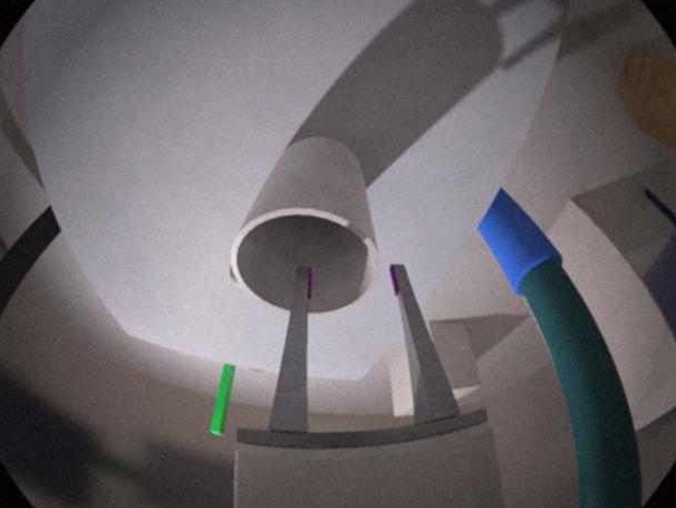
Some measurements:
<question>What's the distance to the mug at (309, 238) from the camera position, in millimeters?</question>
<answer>It's about 199 millimeters away.</answer>
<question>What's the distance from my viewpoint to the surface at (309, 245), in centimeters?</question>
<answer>Somewhere near 19.3 centimeters.</answer>
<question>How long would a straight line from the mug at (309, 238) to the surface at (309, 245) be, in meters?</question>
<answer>0.008 meters</answer>
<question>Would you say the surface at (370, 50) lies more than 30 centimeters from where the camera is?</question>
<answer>no</answer>
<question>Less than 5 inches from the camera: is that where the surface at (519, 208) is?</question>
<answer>no</answer>
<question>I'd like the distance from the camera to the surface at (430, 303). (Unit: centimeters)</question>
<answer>Roughly 147.3 centimeters.</answer>
